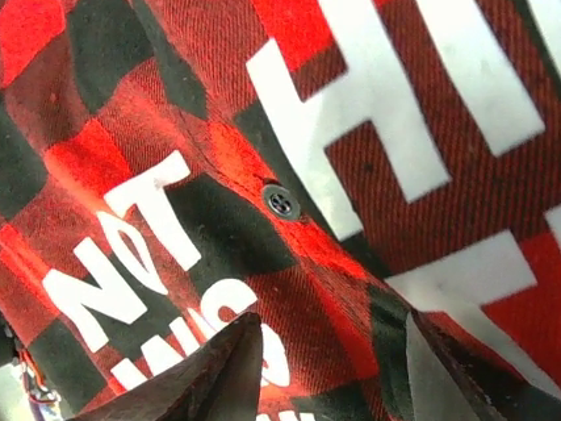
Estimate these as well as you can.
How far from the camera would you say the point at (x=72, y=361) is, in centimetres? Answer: 25.4 centimetres, roughly.
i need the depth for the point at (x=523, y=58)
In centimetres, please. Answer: It's roughly 8.1 centimetres from the lens.
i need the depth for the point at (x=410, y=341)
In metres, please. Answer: Maybe 0.126 metres.
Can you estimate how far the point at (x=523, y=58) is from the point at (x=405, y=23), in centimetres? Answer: That's roughly 2.2 centimetres.
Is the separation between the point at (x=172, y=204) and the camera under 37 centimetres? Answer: Yes.
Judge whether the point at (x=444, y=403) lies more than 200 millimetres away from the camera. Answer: No.
